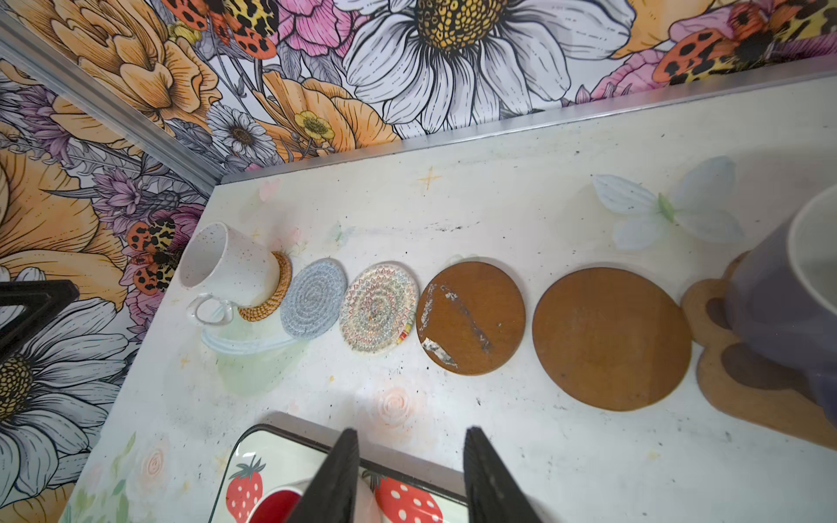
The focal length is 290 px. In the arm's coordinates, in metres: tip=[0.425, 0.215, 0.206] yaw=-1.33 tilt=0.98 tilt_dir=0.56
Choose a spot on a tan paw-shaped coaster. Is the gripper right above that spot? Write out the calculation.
Tan paw-shaped coaster: pixel (711, 389)
Where the gripper would land: (501, 432)
Error right in the image ≈ 0.150 m
Error up in the image ≈ 0.027 m
Image right, in the arm's axes = (cos(yaw), sin(yaw)) = (cos(-1.33), sin(-1.33)) = (0.238, -0.971)
Image up, in the arm's axes = (-sin(yaw), cos(yaw)) = (0.971, 0.238)
Move = error right * image right + error up * image up = 0.150 * (0.238, -0.971) + 0.027 * (0.971, 0.238) = (0.062, -0.139) m
Goal = tip + move = (0.425, 0.215) + (0.062, -0.139) = (0.487, 0.076) m
Length of the move = sqrt(0.062^2 + (-0.139)^2) = 0.152 m
Lined up (within 0.02 m)? 0.152 >= 0.02, so no
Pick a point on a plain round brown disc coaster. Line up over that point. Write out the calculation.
Plain round brown disc coaster: pixel (611, 337)
Where the gripper would land: (501, 432)
Error right in the image ≈ 0.097 m
Error up in the image ≈ 0.066 m
Image right, in the arm's axes = (cos(yaw), sin(yaw)) = (cos(-1.33), sin(-1.33)) = (0.238, -0.971)
Image up, in the arm's axes = (-sin(yaw), cos(yaw)) = (0.971, 0.238)
Move = error right * image right + error up * image up = 0.097 * (0.238, -0.971) + 0.066 * (0.971, 0.238) = (0.087, -0.078) m
Goal = tip + move = (0.425, 0.215) + (0.087, -0.078) = (0.512, 0.137) m
Length of the move = sqrt(0.087^2 + (-0.078)^2) = 0.117 m
Lined up before moving (within 0.02 m)? 0.117 >= 0.02, so no
